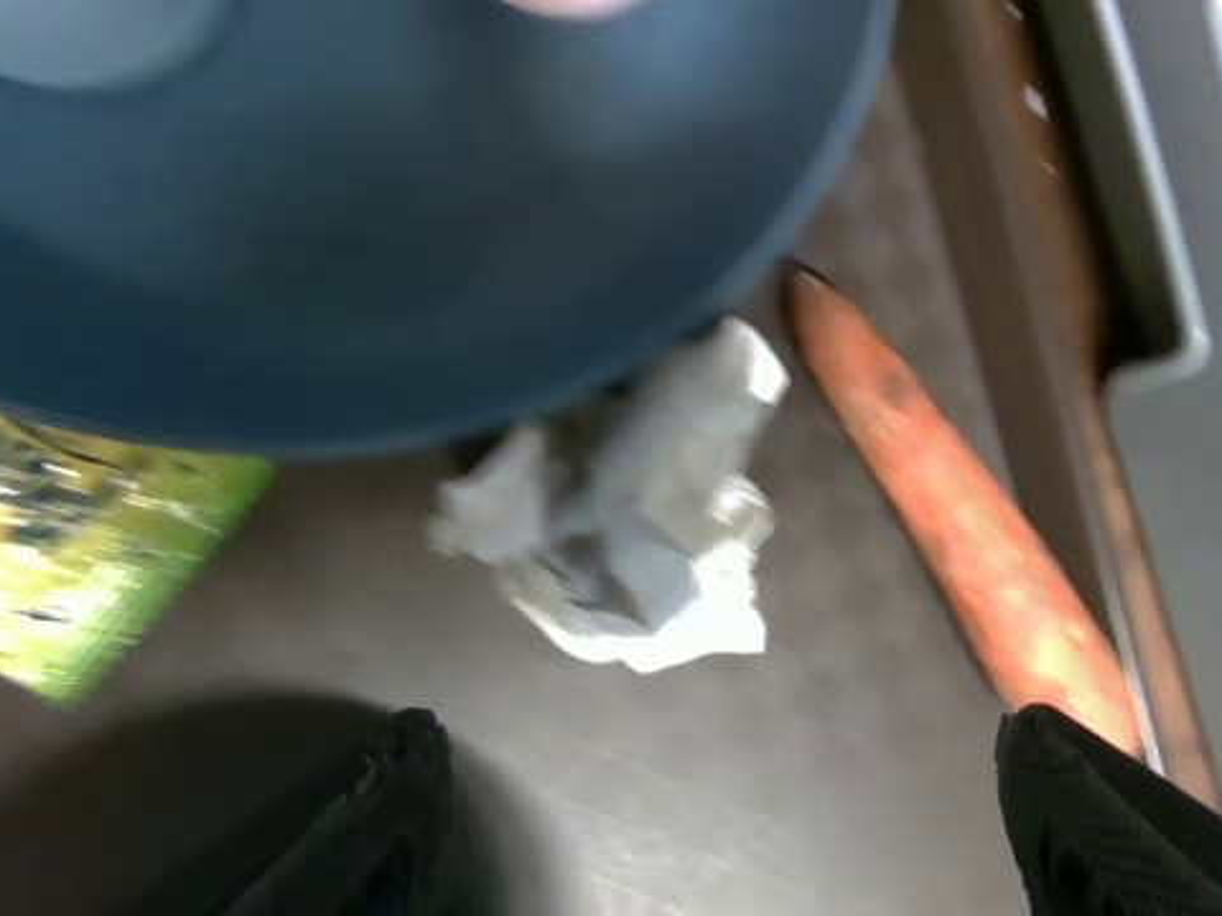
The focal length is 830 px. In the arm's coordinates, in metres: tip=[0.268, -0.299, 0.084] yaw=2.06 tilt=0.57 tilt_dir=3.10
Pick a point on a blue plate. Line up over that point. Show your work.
Blue plate: pixel (319, 250)
Where the gripper would land: (616, 652)
Offset right in the picture ≈ -0.054 m
Offset up in the picture ≈ 0.074 m
Picture right, in the arm's axes = (cos(yaw), sin(yaw)) = (cos(2.06), sin(2.06)) = (-0.470, 0.883)
Picture up, in the arm's axes = (-sin(yaw), cos(yaw)) = (-0.883, -0.470)
Move = offset right × picture right + offset up × picture up = -0.054 × (-0.470, 0.883) + 0.074 × (-0.883, -0.470) = (-0.040, -0.082) m
Target = tip + move = (0.268, -0.299) + (-0.040, -0.082) = (0.228, -0.381) m
Distance to move = √((-0.040)² + (-0.082)²) = 0.091 m
Lined up before the move (within 0.02 m)? 0.091 ≥ 0.02, so no
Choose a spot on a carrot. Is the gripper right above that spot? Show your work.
Carrot: pixel (1045, 650)
Where the gripper would land: (616, 652)
Offset right in the picture ≈ 0.097 m
Offset up in the picture ≈ -0.007 m
Picture right, in the arm's axes = (cos(yaw), sin(yaw)) = (cos(2.06), sin(2.06)) = (-0.470, 0.883)
Picture up, in the arm's axes = (-sin(yaw), cos(yaw)) = (-0.883, -0.470)
Move = offset right × picture right + offset up × picture up = 0.097 × (-0.470, 0.883) + (-0.007) × (-0.883, -0.470) = (-0.039, 0.089) m
Target = tip + move = (0.268, -0.299) + (-0.039, 0.089) = (0.229, -0.210) m
Distance to move = √((-0.039)² + 0.089²) = 0.097 m
Lined up (within 0.02 m)? 0.097 ≥ 0.02, so no
